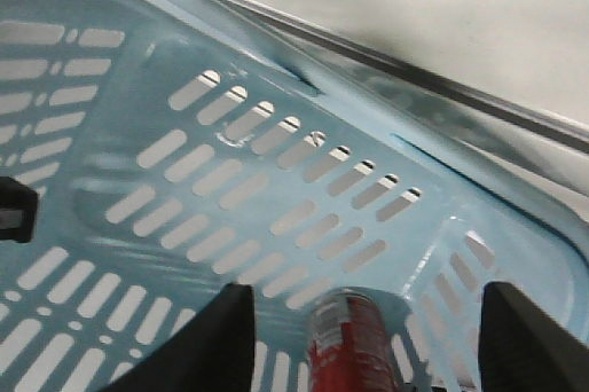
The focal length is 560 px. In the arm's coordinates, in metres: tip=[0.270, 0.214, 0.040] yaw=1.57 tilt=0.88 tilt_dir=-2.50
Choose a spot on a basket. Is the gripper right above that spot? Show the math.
Basket: at (197, 156)
Where the gripper would land: (514, 340)
Offset right in the picture ~ -0.209 m
Offset up in the picture ~ 0.114 m
Picture right, in the arm's axes = (cos(yaw), sin(yaw)) = (cos(1.57), sin(1.57)) = (0.001, 1.000)
Picture up, in the arm's axes = (-sin(yaw), cos(yaw)) = (-1.000, 0.001)
Move = offset right * picture right + offset up * picture up = -0.209 * (0.001, 1.000) + 0.114 * (-1.000, 0.001) = (-0.114, -0.209) m
Target = tip + move = (0.270, 0.214) + (-0.114, -0.209) = (0.156, 0.005) m
Length of the move = sqrt((-0.114)**2 + (-0.209)**2) = 0.238 m
Lined up (within 0.02 m)? 0.238 >= 0.02, so no
